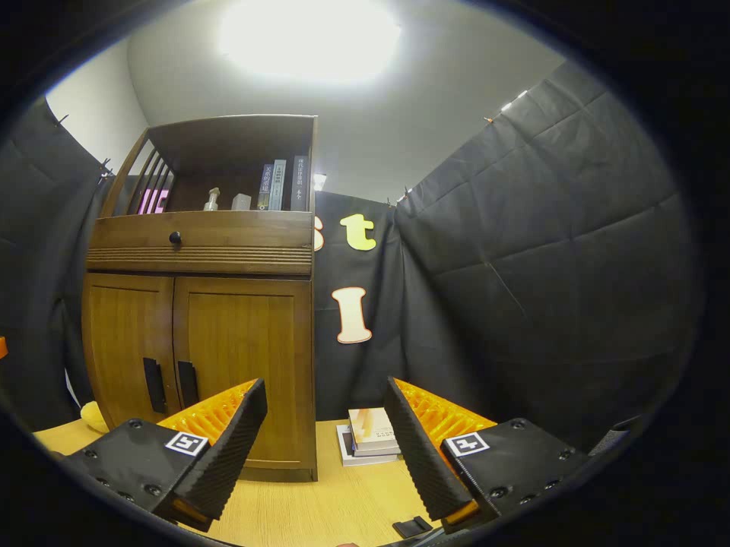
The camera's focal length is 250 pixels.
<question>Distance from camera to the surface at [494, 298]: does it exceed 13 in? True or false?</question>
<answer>true</answer>
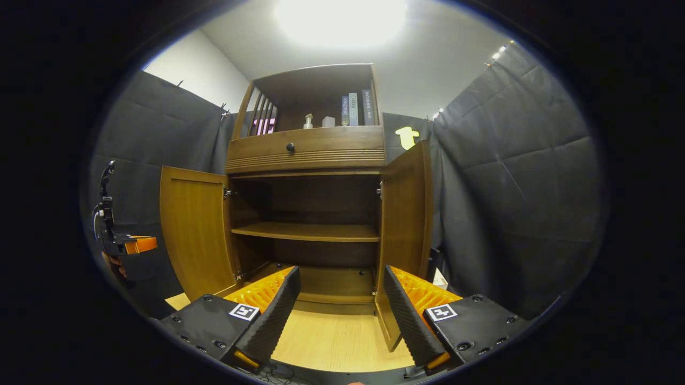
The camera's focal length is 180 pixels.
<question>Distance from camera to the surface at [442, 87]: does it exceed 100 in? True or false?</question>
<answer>false</answer>
